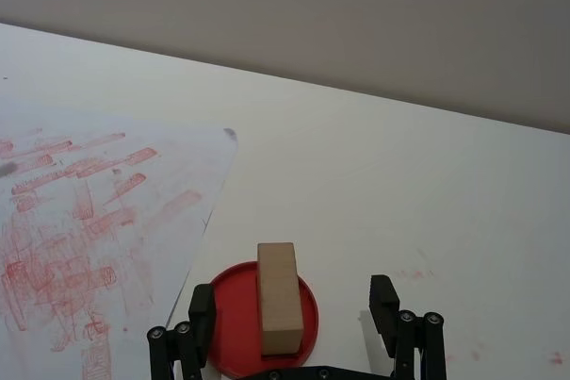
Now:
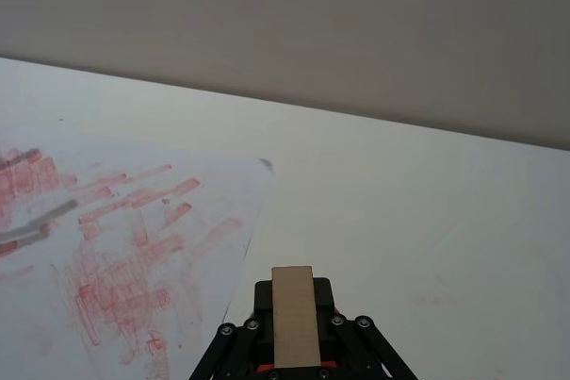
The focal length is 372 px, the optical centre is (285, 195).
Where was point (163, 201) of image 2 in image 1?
[113, 171]
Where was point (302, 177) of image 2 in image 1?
[271, 149]
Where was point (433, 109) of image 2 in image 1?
[410, 84]
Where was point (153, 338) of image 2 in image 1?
[93, 322]
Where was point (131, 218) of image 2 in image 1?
[75, 188]
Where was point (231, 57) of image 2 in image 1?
[195, 20]
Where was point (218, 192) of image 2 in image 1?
[176, 163]
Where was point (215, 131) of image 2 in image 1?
[176, 99]
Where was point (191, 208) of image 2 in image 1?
[146, 179]
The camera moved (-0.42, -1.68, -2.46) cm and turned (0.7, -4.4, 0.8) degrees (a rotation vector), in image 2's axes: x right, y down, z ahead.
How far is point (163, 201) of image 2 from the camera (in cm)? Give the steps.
Match in image 1: (113, 171)
Lens distortion: small
With the camera's turn undone = (113, 171) rotated by (-0.7, 4.4, -0.8) degrees = (146, 178)
Disparity in y = 178 − 201 = -23 px
Pixels from centre = 178 − 195 = -17 px
Depth = (focal length × move down − pixels from centre × move ahead) ÷ disparity = (372 × (-1.68) − (-17) × (-2.46)) ÷ (-23) = (-624.96 − 41.82) ÷ (-23) = -666.78 ÷ (-23) = 29.0 cm
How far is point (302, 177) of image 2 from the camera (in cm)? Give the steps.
Match in image 1: (271, 149)
Lens distortion: small
With the camera's turn undone = (271, 149) rotated by (-0.7, 4.4, -0.8) degrees = (299, 154)
Disparity in y = 154 − 177 = -23 px
Pixels from centre = 154 − 195 = -41 px
Depth = (focal length × move down − pixels from centre × move ahead) ÷ disparity = (372 × (-1.68) − (-41) × (-2.46)) ÷ (-23) = (-624.96 − 100.86) ÷ (-23) = -725.82 ÷ (-23) = 31.6 cm
